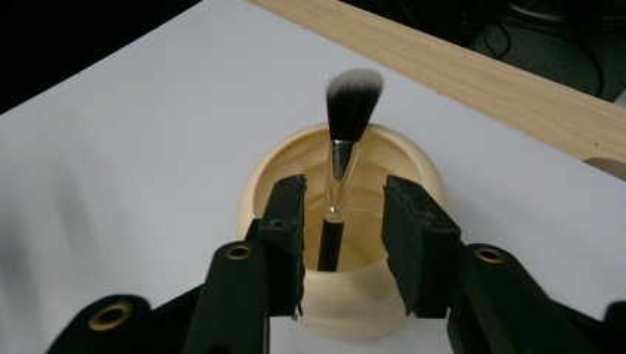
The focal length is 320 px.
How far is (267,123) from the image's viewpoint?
32.1cm

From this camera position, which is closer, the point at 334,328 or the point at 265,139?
the point at 334,328

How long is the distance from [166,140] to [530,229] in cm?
33.3

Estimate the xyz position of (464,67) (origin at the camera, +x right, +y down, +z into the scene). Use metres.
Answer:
(0.166, -0.121, 0.350)

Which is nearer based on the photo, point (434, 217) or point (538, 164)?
point (434, 217)

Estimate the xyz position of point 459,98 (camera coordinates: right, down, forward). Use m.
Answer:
(0.151, -0.081, 0.327)

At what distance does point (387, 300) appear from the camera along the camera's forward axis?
0.13 m

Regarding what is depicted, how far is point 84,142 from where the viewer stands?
358mm

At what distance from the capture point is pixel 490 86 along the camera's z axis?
1.077ft

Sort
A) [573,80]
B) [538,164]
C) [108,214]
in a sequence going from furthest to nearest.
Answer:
[573,80]
[108,214]
[538,164]

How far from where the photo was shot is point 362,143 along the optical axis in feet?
0.60

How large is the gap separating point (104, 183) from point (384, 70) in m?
0.31

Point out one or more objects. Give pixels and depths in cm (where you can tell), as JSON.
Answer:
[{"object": "makeup brush", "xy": [344, 158], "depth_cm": 16.1}, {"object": "cream holder", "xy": [266, 183]}]

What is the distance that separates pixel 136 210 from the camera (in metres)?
0.29

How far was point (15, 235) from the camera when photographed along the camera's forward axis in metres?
0.30

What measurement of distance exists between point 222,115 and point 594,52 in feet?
5.04

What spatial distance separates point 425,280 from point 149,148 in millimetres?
330

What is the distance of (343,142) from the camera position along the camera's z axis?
0.520 ft
